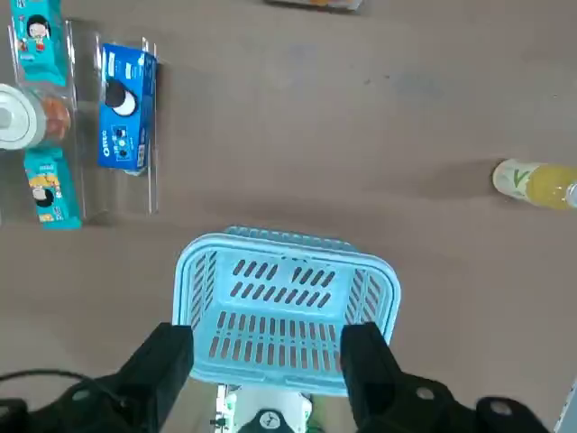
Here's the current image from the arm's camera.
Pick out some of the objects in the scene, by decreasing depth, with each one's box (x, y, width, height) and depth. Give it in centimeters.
clear plastic tray: [0, 20, 159, 204]; 62.7 cm
blue Oreo box: [97, 44, 60, 129]; 51.3 cm
yellow juice bottle: [492, 160, 85, 49]; 50.0 cm
teal snack package: [24, 148, 58, 81]; 49.8 cm
teal snack package: [11, 0, 57, 87]; 44.6 cm
clear jar with white lid: [0, 84, 71, 66]; 43.1 cm

